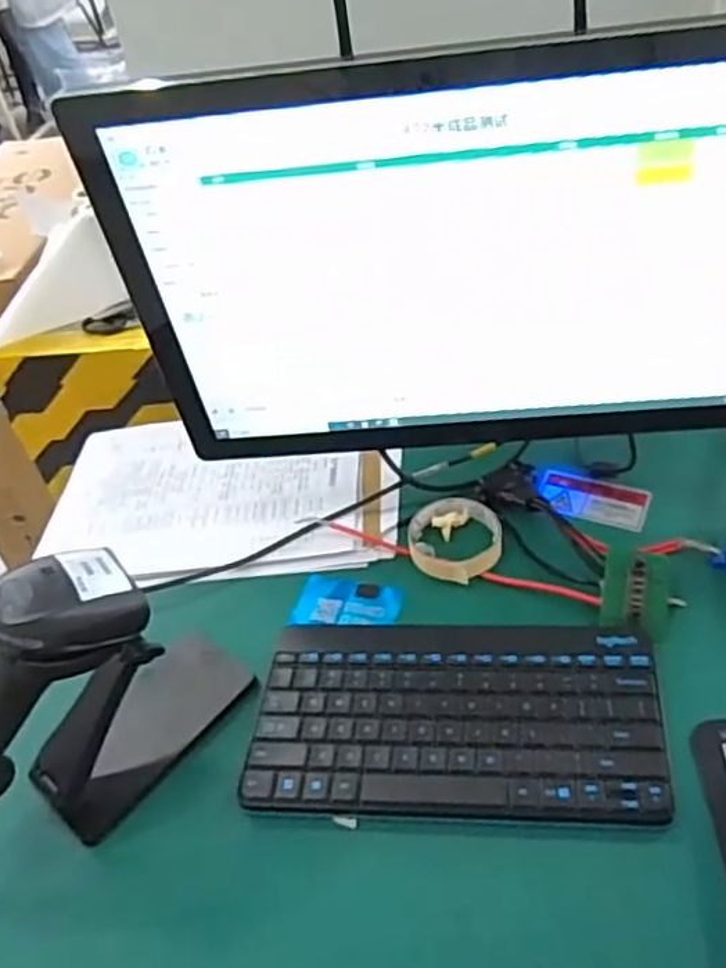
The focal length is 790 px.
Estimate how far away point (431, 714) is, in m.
0.55
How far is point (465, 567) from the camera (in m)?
0.68
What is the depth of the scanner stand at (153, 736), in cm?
55.7
